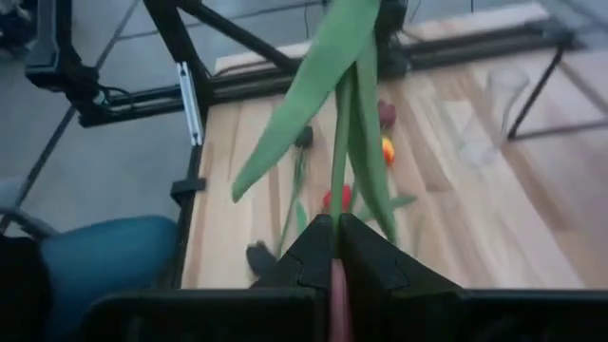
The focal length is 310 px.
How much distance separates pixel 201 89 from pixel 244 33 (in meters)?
0.14

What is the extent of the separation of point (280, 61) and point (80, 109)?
1.407ft

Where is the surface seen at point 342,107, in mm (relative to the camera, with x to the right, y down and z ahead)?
(13, -22, 106)

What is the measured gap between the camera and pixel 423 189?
45.9 centimetres

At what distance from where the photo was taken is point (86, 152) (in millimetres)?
1875

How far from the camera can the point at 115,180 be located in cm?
168.8

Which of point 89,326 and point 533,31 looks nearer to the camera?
point 89,326

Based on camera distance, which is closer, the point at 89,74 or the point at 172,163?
the point at 89,74

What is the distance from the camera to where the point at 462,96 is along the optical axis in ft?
1.85

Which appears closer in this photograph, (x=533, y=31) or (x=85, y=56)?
(x=533, y=31)

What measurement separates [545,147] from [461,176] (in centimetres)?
14.5

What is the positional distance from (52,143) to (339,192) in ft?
8.22

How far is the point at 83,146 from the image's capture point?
75.27 inches

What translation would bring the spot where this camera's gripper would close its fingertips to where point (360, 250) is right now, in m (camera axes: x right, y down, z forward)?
(0.003, 0.001, -0.032)

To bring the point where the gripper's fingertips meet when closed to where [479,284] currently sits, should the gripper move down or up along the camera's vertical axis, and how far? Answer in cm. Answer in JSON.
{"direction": "down", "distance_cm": 11.7}

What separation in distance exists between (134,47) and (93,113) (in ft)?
8.03

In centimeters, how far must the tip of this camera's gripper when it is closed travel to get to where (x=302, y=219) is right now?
32.1

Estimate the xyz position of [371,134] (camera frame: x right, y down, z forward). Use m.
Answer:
(0.024, -0.013, 0.110)

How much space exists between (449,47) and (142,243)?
2.444ft

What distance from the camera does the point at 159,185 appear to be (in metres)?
1.62

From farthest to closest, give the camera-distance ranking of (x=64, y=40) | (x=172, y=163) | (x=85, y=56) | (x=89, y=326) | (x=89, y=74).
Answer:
(x=85, y=56) → (x=172, y=163) → (x=89, y=74) → (x=64, y=40) → (x=89, y=326)

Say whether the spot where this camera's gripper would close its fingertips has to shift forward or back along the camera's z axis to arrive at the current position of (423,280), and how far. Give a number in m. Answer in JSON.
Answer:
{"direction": "back", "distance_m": 0.048}

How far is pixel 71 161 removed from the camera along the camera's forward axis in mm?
1839

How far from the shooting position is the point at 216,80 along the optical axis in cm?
66.3

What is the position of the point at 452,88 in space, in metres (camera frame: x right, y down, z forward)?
(0.280, -0.158, 0.581)

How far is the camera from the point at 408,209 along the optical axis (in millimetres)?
443

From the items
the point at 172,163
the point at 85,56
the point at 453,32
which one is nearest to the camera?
the point at 453,32
